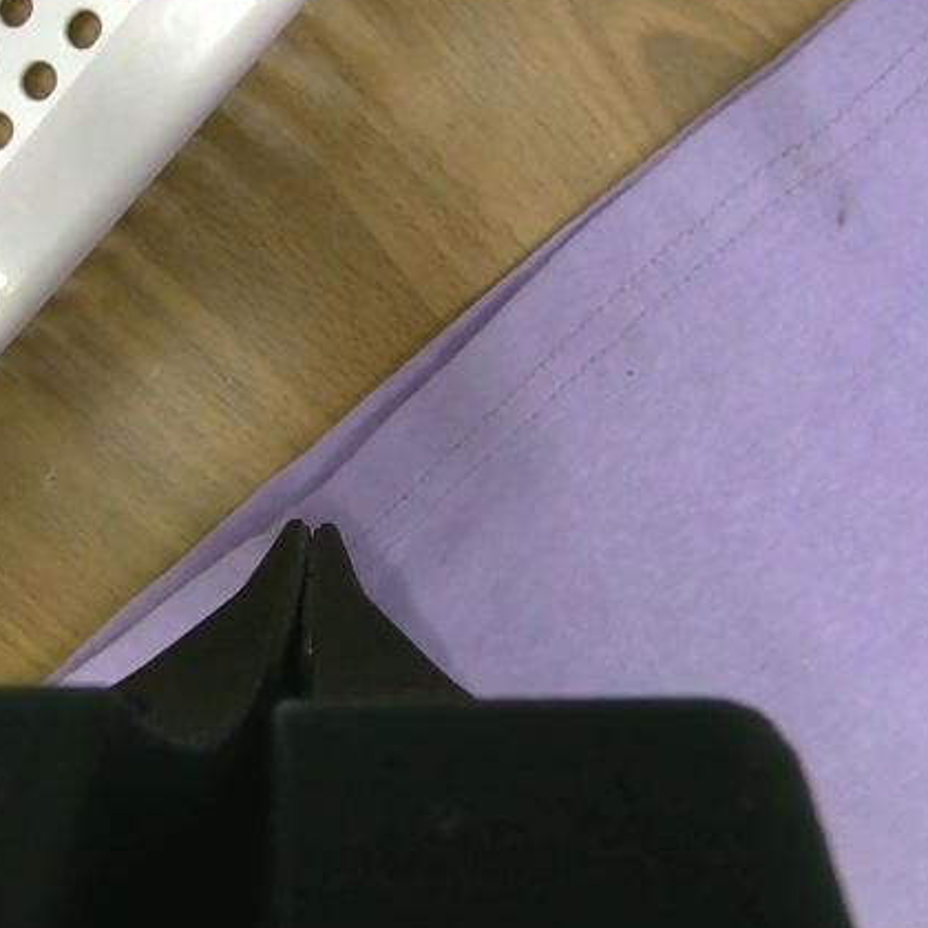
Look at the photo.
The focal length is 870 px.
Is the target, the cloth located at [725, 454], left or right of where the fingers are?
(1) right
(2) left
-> 1
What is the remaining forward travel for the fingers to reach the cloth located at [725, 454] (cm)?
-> 2.3 cm.
